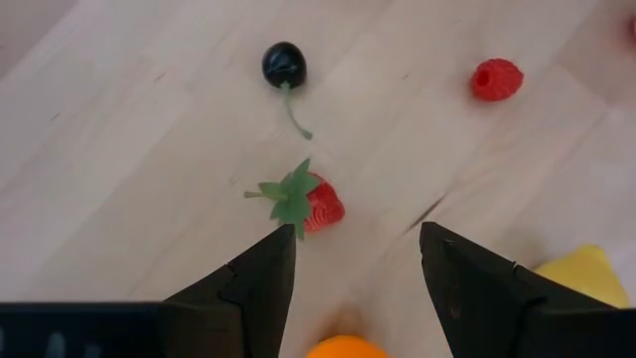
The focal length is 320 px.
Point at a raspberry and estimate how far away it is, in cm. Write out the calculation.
Pixel: (496, 78)
Opposite edges: (471, 82), (523, 77)
Apparent size = √((523 - 471)² + (82 - 77)²) = 52 px
True size ≈ 2.8 cm
Distance = focal length × true size / apparent size = 320 × 2.8 / 52 = 17.2 cm
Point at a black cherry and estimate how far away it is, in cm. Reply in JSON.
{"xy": [285, 64], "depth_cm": 16.9}
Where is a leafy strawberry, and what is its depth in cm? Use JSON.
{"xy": [316, 203], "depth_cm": 16.1}
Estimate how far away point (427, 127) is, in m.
0.190
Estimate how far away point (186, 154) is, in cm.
18.4
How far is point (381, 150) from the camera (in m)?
0.188
